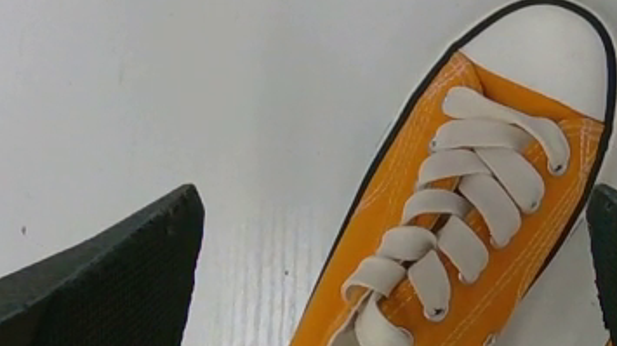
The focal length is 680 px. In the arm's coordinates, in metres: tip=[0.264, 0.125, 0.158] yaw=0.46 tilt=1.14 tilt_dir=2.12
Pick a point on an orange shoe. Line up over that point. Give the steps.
Orange shoe: pixel (482, 174)
Spot straight below the gripper: (441, 234)
Error right in the image ≈ 0.013 m
Error up in the image ≈ 0.022 m
Image right, in the arm's axes = (cos(yaw), sin(yaw)) = (cos(0.46), sin(0.46)) = (0.896, 0.444)
Image up, in the arm's axes = (-sin(yaw), cos(yaw)) = (-0.444, 0.896)
Move = error right * image right + error up * image up = 0.013 * (0.896, 0.444) + 0.022 * (-0.444, 0.896) = (0.002, 0.025) m
Goal = tip + move = (0.264, 0.125) + (0.002, 0.025) = (0.266, 0.150) m
Length of the move = sqrt(0.002^2 + 0.025^2) = 0.025 m
Lined up to begin with (within 0.02 m)? 0.025 >= 0.02, so no
